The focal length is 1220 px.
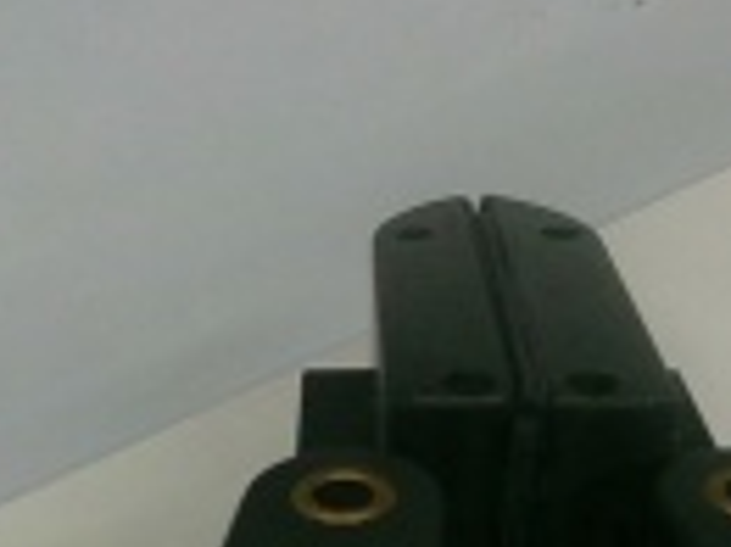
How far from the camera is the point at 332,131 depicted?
0.165 meters

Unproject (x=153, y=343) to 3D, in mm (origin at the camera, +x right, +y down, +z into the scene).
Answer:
(-26, 9, 152)

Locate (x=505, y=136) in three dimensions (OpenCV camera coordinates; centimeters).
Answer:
(1.9, -1.8, 16.3)

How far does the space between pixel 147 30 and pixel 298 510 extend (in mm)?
115

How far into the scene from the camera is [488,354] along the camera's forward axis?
0.288ft

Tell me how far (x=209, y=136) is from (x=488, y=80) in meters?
0.039

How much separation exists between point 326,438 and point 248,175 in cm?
7.6

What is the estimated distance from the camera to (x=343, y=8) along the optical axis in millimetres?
175

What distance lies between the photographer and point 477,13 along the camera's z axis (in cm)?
17.3

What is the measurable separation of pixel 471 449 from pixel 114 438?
74 mm

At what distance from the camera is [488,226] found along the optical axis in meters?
0.113

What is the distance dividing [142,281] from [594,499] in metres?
0.088

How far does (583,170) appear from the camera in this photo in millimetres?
160

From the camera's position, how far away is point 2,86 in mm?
172

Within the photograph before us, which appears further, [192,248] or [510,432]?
[192,248]

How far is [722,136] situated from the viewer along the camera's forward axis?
0.161 meters

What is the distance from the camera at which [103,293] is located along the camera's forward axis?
155 millimetres

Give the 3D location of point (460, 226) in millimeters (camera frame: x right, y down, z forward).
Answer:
(9, -4, 112)
